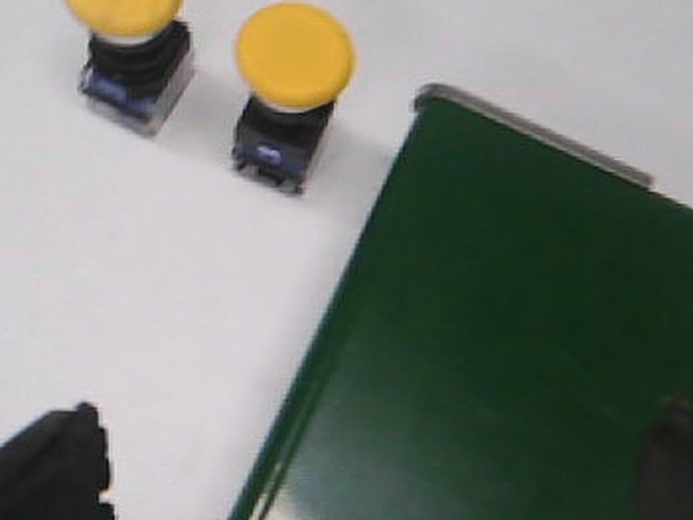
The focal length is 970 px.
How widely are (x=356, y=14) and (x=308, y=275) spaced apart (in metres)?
0.118

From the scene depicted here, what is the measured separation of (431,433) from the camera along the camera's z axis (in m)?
0.283

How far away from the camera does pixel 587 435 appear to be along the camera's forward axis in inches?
11.35

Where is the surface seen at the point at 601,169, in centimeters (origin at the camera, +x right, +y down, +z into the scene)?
(8.4, -3.0, 31.7)

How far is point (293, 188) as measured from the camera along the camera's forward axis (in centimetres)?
37.8

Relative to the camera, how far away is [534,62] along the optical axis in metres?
0.409

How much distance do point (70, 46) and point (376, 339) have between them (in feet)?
0.616

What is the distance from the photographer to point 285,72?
1.017 feet

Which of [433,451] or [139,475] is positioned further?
[139,475]

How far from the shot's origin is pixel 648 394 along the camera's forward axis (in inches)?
11.61

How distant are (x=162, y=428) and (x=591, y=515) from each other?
0.150m

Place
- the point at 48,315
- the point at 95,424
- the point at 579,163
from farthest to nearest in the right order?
the point at 48,315 > the point at 579,163 > the point at 95,424

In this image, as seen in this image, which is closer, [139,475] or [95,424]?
[95,424]

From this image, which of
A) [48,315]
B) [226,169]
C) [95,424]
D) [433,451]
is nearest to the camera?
[95,424]

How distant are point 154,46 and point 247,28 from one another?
0.039 meters

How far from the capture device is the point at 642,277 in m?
0.307

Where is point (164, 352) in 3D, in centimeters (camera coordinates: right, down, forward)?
(-6.5, 3.3, 35.2)

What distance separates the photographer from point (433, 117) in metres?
0.318

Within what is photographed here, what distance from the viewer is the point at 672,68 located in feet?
1.362

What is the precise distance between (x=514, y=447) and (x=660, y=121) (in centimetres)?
18.6

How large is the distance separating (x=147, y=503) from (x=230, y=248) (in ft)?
0.316

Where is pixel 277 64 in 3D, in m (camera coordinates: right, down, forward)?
(-0.022, -0.063, 0.311)

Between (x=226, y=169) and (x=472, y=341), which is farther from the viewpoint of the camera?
(x=226, y=169)
